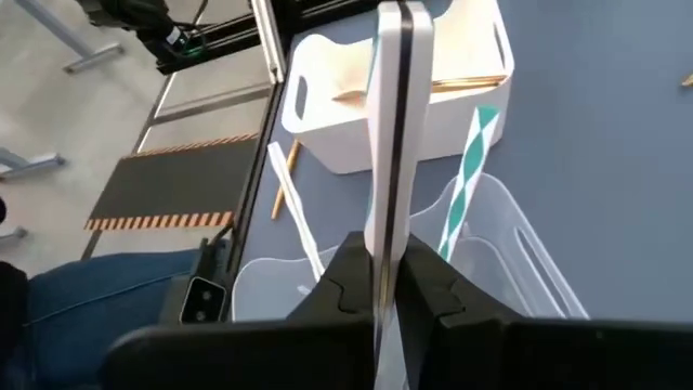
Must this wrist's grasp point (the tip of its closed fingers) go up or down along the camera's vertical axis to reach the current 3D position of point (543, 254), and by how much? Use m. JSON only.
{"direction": "down", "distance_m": 0.025}

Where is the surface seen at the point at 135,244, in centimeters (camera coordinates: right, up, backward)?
(-98.8, -22.6, -164.9)

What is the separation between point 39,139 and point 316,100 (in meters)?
3.24

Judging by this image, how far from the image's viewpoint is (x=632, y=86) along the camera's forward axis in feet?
0.98

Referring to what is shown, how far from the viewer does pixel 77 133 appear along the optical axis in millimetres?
2478

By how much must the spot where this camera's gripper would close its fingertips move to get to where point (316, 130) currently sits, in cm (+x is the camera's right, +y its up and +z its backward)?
(-3.5, 7.5, -19.3)

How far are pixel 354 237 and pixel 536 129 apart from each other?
0.28 m

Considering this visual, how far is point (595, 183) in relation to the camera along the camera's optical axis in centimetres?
27.2

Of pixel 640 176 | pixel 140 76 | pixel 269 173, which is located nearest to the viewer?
pixel 640 176

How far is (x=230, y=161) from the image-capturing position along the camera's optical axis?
1691 millimetres

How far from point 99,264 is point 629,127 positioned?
0.75 meters

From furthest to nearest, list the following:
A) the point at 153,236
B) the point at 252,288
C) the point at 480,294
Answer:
1. the point at 153,236
2. the point at 252,288
3. the point at 480,294

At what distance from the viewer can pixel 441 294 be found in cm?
6.7

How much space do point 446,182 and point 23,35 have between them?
211.22 inches

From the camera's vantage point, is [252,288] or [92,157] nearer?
[252,288]

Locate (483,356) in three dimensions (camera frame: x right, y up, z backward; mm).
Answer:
(19, -22, -48)

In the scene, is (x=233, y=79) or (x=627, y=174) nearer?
(x=627, y=174)

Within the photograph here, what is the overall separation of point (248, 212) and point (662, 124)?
0.39 metres

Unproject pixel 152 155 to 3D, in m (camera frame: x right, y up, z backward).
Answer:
(-1.092, 0.232, -1.980)

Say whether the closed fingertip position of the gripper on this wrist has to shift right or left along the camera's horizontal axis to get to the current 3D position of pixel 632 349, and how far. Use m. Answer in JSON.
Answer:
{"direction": "right", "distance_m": 0.019}

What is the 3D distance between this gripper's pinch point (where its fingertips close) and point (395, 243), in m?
0.03

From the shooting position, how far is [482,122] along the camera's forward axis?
214 millimetres

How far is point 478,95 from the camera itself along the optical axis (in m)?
0.26

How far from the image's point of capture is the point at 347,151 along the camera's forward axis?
0.33 metres

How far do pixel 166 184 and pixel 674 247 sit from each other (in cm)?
193.3

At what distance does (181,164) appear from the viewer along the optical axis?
1.83 meters

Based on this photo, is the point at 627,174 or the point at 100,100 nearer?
the point at 627,174
